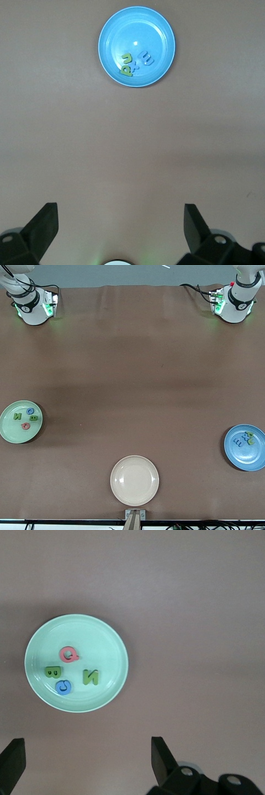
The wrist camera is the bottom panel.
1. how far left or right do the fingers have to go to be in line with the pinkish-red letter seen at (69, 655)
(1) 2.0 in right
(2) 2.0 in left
2
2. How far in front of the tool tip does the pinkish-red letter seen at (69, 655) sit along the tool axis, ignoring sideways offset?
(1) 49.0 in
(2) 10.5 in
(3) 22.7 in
2
